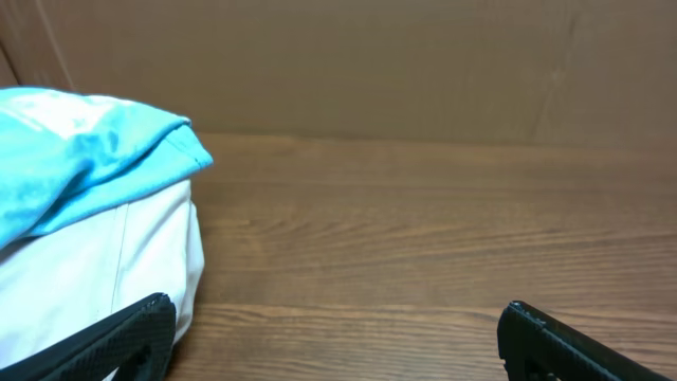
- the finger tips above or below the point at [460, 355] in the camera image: above
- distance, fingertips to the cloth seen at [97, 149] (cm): 26.3
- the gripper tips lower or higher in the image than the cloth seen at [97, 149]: lower
